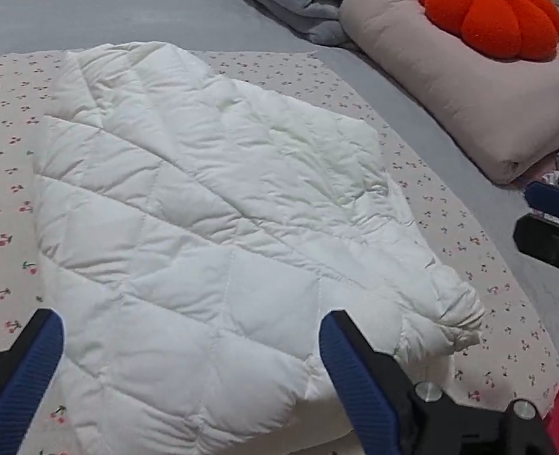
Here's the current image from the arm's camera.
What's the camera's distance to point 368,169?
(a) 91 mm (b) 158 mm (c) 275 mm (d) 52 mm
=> c
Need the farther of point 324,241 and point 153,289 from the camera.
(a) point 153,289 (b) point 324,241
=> b
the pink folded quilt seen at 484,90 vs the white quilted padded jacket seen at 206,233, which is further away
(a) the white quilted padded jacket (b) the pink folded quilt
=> b
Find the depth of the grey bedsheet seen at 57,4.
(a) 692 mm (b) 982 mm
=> a
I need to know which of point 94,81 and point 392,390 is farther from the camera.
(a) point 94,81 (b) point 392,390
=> a
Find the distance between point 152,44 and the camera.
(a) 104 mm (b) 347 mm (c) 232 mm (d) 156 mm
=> c
